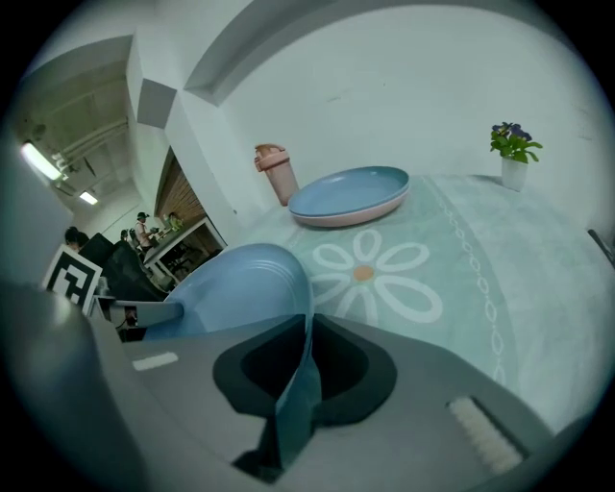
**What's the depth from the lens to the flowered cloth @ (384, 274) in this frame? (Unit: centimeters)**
approximately 13.8 cm

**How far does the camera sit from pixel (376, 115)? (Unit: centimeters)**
approximately 34.7 cm

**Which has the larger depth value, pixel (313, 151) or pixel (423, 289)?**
pixel (313, 151)

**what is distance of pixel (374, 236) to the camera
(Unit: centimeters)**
approximately 18.9 cm

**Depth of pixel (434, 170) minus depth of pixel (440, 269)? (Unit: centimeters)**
approximately 24.8 cm

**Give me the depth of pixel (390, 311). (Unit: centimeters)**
approximately 10.7 cm

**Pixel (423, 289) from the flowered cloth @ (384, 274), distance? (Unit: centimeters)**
approximately 4.1 cm

